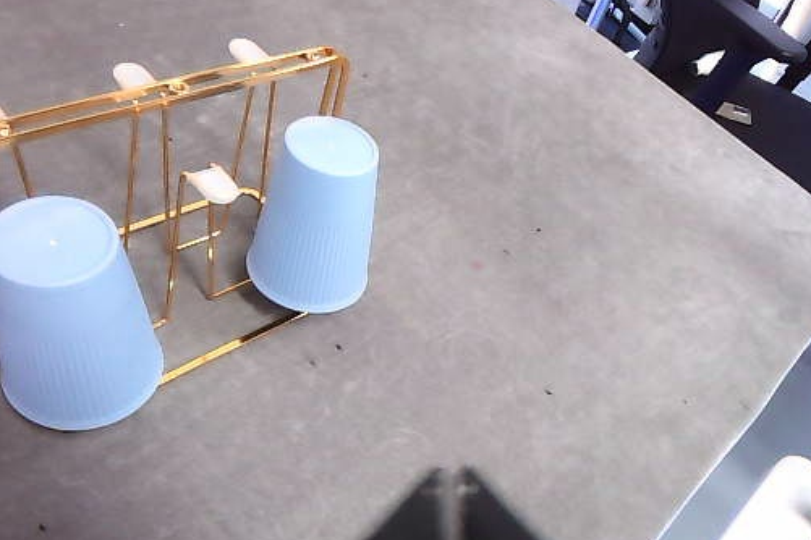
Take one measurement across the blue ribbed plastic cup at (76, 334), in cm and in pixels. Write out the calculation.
Physical size ≈ 12.6 cm
Endpoints: (56, 196), (90, 428)
Size in the image = √((90 − 56)² + (428 − 196)²) = 234 px
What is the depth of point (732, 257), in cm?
75.2
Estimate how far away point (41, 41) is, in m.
0.637
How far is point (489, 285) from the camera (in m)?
0.625
